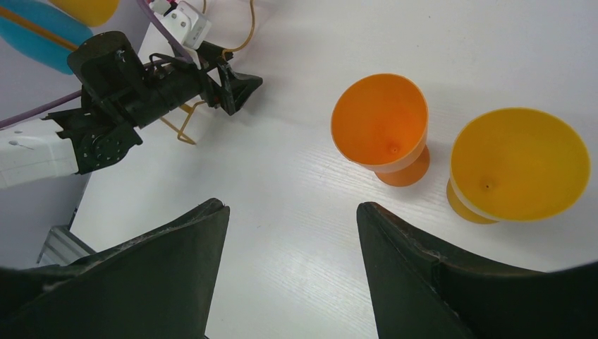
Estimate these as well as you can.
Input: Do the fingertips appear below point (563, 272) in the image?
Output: No
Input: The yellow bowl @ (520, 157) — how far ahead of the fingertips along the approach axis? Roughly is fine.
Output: 4 inches
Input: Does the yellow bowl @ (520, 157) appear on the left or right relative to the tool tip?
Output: Right
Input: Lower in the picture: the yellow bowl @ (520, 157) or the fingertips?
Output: The fingertips
